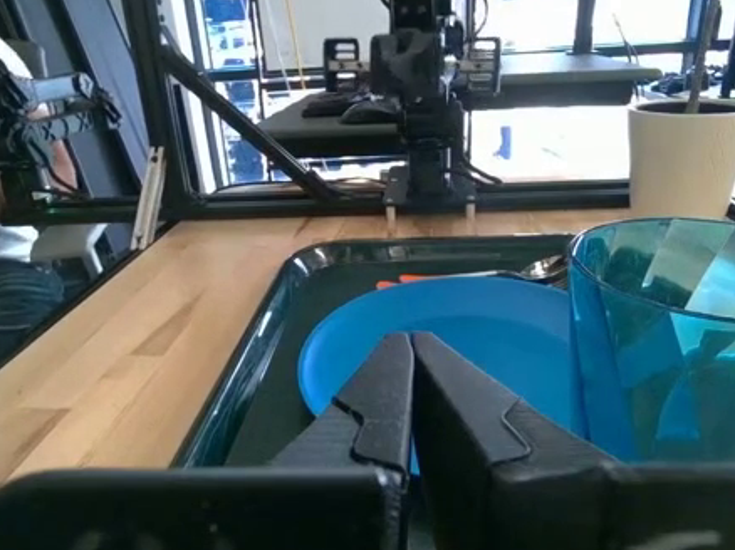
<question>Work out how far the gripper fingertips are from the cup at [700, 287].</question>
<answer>0.145 m</answer>
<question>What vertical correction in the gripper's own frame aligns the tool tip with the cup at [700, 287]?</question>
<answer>0.023 m down</answer>
